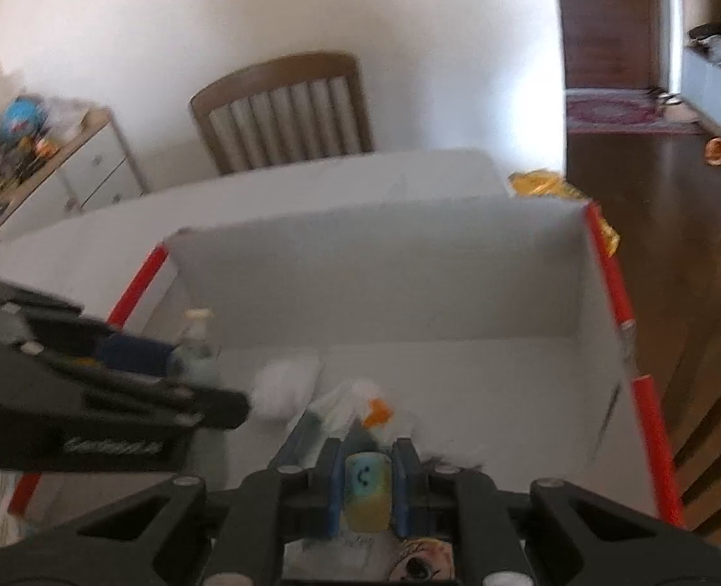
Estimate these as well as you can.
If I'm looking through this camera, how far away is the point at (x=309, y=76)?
It's 42.6 inches away.
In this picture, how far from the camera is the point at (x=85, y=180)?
Approximately 44.3 inches.
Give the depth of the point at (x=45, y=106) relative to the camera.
The camera is 46.0 inches from the point at (x=45, y=106).
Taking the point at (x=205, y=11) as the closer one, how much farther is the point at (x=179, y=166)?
About 12.8 inches further away.
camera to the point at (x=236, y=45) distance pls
Around 43.7 inches.
